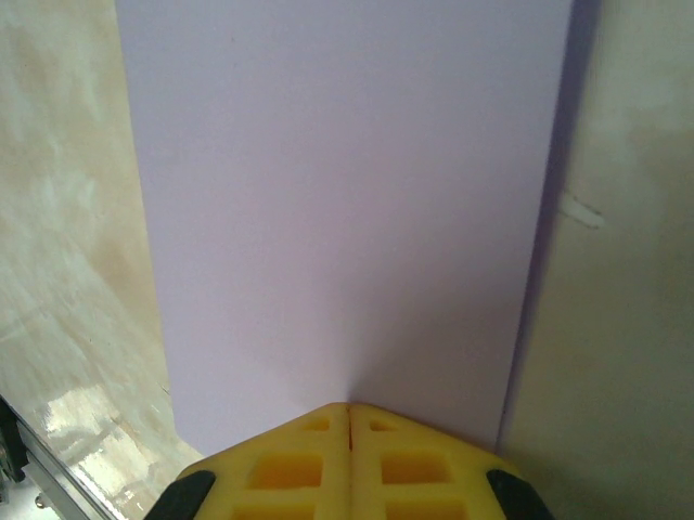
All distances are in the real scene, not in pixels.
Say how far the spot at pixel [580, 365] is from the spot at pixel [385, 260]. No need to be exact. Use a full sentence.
The spot at pixel [580, 365] and the spot at pixel [385, 260] are 0.03 m apart.
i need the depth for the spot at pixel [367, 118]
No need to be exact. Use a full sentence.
The range from the camera to the spot at pixel [367, 118] is 0.07 m.
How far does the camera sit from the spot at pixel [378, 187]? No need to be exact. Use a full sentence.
From the viewpoint of this photo, the spot at pixel [378, 187] is 0.07 m away.
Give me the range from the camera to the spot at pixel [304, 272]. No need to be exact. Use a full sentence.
The picture puts the spot at pixel [304, 272] at a depth of 0.09 m.
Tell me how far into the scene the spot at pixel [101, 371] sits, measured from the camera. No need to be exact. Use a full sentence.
Looking through the camera, the spot at pixel [101, 371] is about 0.17 m away.
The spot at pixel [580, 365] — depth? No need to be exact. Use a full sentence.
In camera coordinates, the spot at pixel [580, 365] has a depth of 0.06 m.
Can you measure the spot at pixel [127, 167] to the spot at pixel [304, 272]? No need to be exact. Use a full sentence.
Between the spot at pixel [127, 167] and the spot at pixel [304, 272], the distance is 0.06 m.
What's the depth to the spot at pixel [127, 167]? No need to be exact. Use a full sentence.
The spot at pixel [127, 167] is at a depth of 0.12 m.
